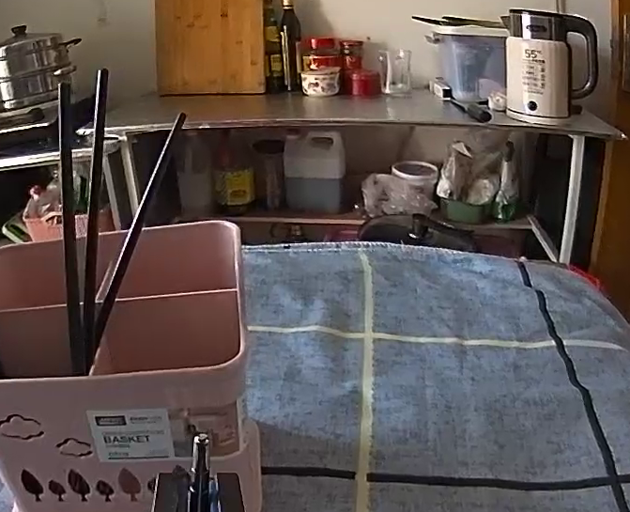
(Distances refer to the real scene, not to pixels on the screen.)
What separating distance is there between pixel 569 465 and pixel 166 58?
4.869 feet

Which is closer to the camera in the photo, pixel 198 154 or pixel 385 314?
pixel 385 314

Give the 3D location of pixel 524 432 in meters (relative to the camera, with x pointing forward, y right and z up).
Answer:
(0.348, 0.141, -0.107)

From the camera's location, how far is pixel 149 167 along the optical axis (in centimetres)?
136.1

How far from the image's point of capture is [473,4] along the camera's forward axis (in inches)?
57.09

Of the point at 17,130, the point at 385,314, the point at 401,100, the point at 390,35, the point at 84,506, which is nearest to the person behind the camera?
the point at 84,506

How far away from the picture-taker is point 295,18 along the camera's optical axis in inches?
57.94

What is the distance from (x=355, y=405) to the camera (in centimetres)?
37.6

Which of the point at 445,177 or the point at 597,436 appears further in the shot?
the point at 445,177

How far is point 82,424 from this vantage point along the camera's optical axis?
0.246m

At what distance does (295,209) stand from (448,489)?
4.322ft

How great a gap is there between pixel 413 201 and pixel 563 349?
109.5 cm

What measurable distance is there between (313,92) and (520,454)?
4.056ft

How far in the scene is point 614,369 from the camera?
41.0 centimetres

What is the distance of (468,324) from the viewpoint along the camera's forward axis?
476 mm

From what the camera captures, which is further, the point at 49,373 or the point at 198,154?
the point at 198,154

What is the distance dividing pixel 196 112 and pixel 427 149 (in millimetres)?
671

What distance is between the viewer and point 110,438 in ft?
0.825

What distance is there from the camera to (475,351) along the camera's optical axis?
43.8 cm

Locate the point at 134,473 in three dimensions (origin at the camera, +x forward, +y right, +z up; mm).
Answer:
(264, -88, -108)

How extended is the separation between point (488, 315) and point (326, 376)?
0.168 metres

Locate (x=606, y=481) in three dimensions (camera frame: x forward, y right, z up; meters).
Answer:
(0.304, 0.186, -0.126)

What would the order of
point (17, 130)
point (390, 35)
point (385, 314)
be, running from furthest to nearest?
point (390, 35), point (17, 130), point (385, 314)
